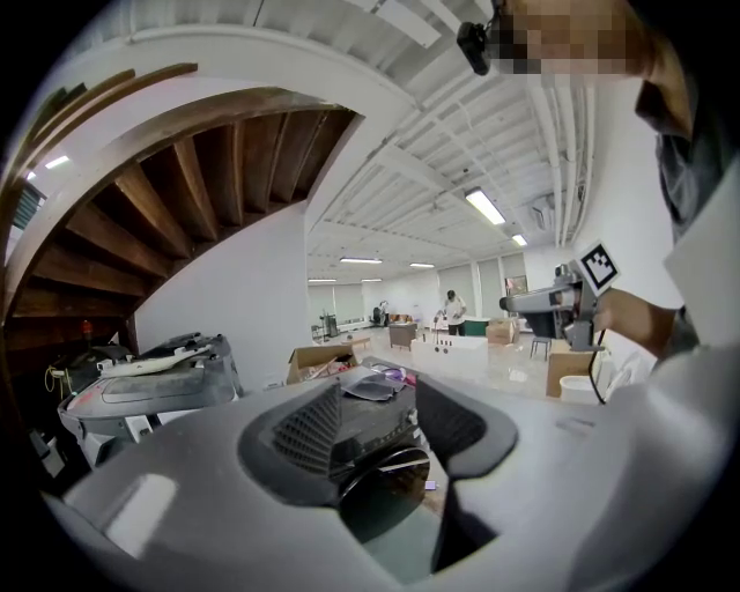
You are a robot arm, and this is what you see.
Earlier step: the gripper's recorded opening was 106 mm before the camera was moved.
1. please estimate depth for the machine at pixel (376, 445)
Roughly is fine. Say it as you would aloud.
Forty-nine centimetres
2. How far apart are the machine at pixel (376, 445) and the spot at (232, 238) in real space, point to point? Roughly is fine. Say it as you would aloud.
One hundred ninety centimetres
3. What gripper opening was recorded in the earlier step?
The recorded gripper opening was 106 mm.
4. Say which is more distant from the camera: the spot at (449, 168) or the spot at (227, 243).
The spot at (449, 168)
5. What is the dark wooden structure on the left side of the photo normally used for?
Walking between floors
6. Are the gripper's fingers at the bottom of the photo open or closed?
The gripper is open, with a gap between its two dark fingers.
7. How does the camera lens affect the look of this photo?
The wide fisheye lens makes the scene look curved, with dark corners around the edge.
